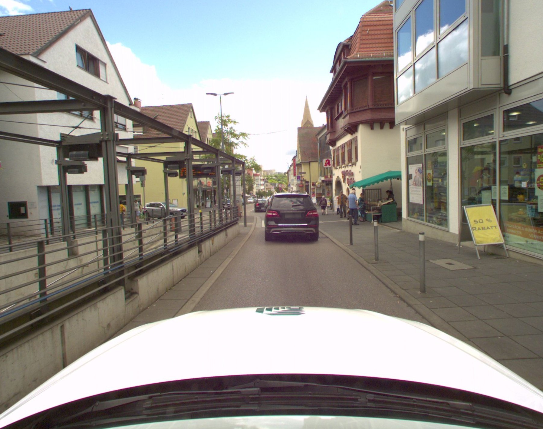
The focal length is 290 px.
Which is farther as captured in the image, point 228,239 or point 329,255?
point 228,239

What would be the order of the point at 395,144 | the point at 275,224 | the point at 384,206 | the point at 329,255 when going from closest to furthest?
the point at 329,255 → the point at 275,224 → the point at 384,206 → the point at 395,144

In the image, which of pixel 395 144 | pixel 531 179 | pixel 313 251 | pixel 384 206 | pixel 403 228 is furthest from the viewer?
pixel 395 144

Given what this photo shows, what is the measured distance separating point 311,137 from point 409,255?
50384 mm

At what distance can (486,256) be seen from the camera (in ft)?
20.8

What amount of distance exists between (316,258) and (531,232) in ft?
15.5

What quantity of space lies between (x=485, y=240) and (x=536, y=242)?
3.37 ft

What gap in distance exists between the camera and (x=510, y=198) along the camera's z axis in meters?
6.20

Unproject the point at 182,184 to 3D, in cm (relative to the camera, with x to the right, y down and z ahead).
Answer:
(-1040, -354, 3438)

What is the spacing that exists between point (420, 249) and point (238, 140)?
15057 millimetres

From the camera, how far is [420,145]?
32.0 feet

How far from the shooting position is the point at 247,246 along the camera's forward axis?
9.41 meters

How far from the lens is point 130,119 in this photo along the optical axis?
4201mm

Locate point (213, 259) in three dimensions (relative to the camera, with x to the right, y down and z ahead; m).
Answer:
(-1.40, 1.07, 7.30)

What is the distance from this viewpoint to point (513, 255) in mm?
6121

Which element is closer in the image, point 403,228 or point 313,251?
point 313,251

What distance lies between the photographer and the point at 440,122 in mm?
8430

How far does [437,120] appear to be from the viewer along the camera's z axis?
858cm

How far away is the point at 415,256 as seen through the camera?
22.6 feet

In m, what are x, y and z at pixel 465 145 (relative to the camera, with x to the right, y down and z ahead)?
(5.00, -1.75, 7.36)

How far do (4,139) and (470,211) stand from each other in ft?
31.0

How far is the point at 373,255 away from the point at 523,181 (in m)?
3.37

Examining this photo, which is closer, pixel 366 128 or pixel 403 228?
pixel 403 228
